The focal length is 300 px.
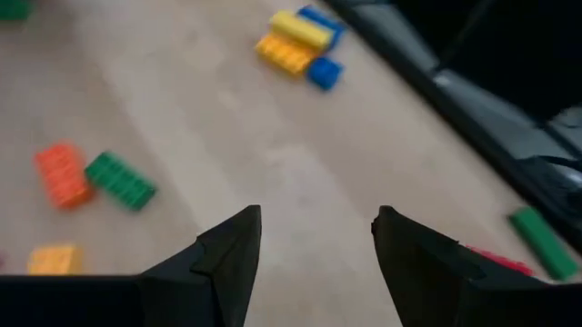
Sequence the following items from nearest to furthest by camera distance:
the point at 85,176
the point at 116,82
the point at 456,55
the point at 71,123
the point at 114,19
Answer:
1. the point at 85,176
2. the point at 71,123
3. the point at 116,82
4. the point at 114,19
5. the point at 456,55

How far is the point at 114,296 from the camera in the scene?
0.112 feet

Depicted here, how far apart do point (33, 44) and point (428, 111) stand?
0.49 meters

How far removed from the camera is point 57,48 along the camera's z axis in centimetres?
36.0

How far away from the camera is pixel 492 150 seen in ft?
1.08

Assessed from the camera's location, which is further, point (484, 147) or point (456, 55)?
point (456, 55)

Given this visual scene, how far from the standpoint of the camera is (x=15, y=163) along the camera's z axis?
30.4 cm

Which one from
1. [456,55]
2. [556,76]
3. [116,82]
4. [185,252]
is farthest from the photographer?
[456,55]

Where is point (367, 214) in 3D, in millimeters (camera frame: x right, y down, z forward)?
(81, 51, 310)

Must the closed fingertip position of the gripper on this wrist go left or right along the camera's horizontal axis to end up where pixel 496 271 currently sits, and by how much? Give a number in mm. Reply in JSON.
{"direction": "right", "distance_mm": 32}

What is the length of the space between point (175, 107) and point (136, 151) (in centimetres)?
6.5

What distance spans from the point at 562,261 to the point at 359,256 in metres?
0.20

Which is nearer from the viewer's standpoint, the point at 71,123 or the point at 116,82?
the point at 71,123

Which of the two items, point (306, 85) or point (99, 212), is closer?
point (99, 212)

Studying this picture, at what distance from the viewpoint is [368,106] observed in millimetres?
360

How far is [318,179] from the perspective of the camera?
32.1 centimetres

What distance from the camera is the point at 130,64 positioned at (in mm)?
358

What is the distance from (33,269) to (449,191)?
40.9 centimetres

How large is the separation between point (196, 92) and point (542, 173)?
0.40 meters

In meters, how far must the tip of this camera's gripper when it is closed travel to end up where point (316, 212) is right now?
0.20

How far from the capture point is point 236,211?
0.30m

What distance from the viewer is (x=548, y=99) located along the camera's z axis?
1262 millimetres

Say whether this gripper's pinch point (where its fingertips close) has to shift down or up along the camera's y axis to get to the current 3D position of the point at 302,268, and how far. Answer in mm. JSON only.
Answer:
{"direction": "down", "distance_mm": 81}

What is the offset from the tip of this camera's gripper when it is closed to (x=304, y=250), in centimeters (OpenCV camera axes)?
(0.3, 6.5, 18.3)

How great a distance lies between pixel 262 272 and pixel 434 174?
21.6cm

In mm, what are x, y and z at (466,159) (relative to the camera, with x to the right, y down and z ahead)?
(204, -8, 342)

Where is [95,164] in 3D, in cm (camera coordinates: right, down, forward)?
(-19.3, -0.1, 29.0)
